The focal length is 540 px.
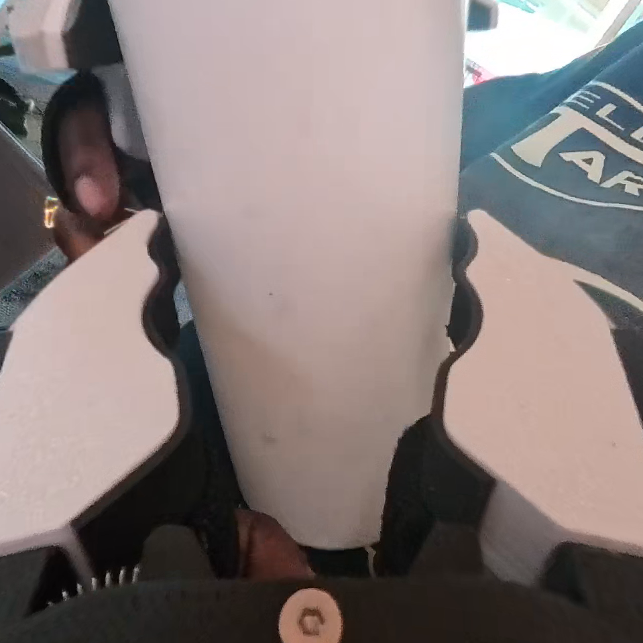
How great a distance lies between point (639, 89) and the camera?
26.3 cm

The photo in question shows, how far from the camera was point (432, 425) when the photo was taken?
7.7cm

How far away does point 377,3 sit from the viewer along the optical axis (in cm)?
7.7

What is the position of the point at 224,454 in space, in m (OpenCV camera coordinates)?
(-0.029, 0.038, 0.166)

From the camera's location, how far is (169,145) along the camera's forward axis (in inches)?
3.83

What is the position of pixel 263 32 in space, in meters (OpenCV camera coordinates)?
(-0.009, -0.045, 0.078)

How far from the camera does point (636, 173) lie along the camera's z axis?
23.7cm

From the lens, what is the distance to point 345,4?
7.6 centimetres

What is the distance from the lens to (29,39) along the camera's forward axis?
9.2cm

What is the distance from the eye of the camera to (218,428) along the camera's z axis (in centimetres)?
16.7

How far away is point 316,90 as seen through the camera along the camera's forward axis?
0.083 m
